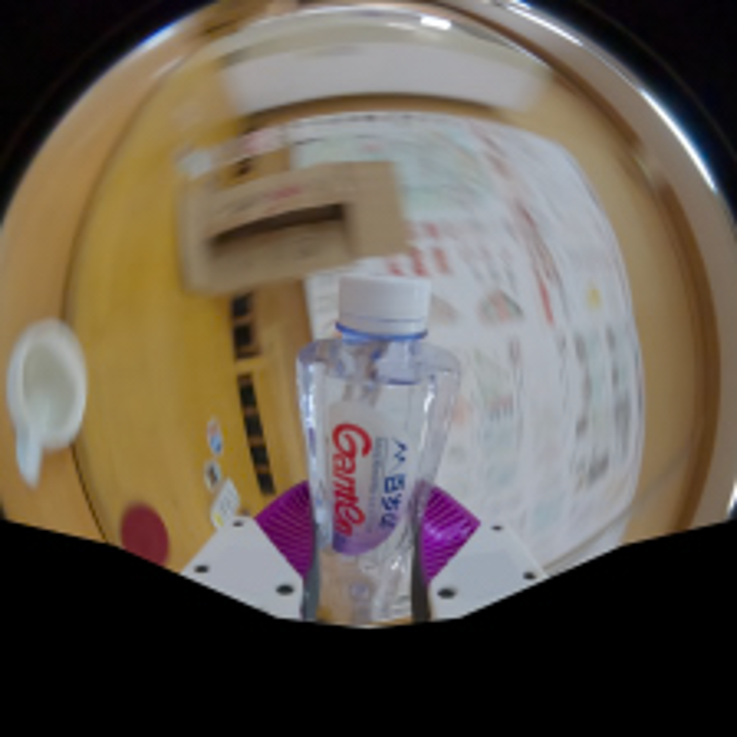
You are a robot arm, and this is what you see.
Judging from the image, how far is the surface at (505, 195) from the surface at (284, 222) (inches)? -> ~26.7 inches
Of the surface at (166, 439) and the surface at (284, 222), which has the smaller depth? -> The surface at (166, 439) is the nearer one.
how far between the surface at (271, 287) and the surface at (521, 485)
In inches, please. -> About 33.8 inches apart.
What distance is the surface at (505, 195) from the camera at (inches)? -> It's roughly 27.9 inches from the lens.
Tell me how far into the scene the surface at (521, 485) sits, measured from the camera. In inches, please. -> Roughly 26.8 inches from the viewpoint.
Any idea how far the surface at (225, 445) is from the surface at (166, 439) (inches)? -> Straight line: 7.3 inches.
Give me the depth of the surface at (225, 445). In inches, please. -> Estimated at 19.0 inches.
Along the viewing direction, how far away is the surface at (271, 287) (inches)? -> The surface at (271, 287) sits about 26.5 inches away.
